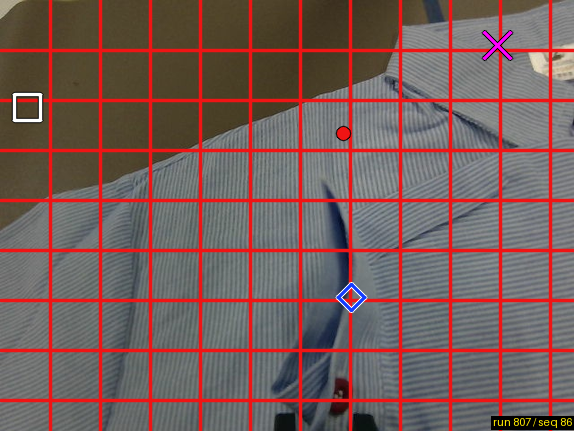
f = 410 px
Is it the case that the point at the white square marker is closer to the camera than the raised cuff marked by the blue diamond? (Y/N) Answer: N
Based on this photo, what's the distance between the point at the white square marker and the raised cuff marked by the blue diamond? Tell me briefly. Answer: About 0.305 m.
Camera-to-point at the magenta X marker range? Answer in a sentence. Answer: Its depth is about 0.253 m.
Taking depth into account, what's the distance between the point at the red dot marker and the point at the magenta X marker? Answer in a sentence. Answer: They're about 0.109 m apart.
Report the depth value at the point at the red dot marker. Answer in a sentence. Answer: Its depth is about 0.249 m.
